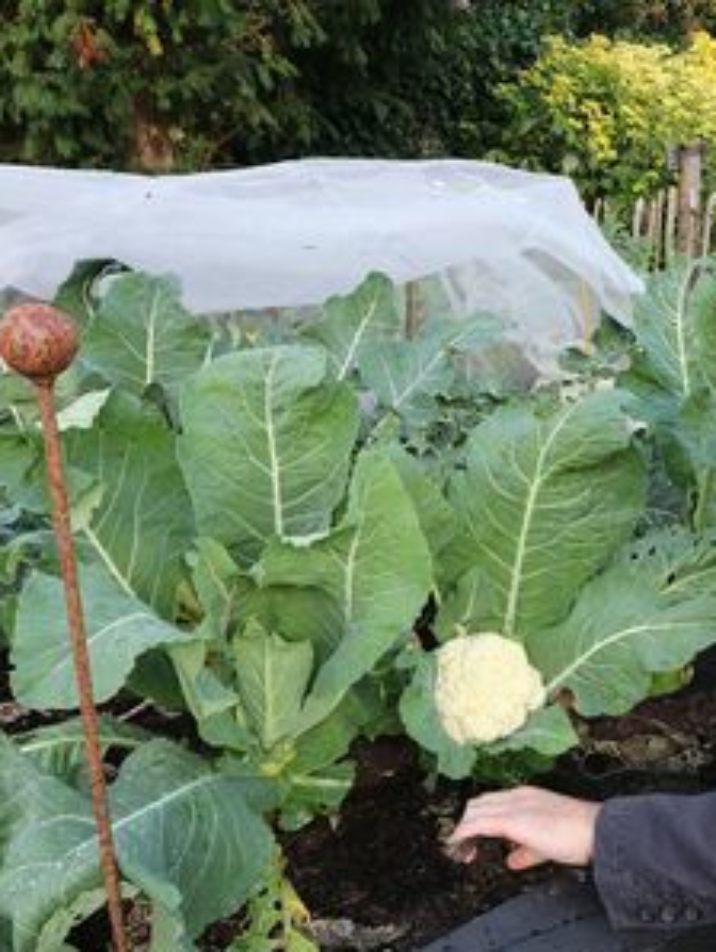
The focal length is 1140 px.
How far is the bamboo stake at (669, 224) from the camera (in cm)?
474.2
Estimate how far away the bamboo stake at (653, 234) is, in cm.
470.7
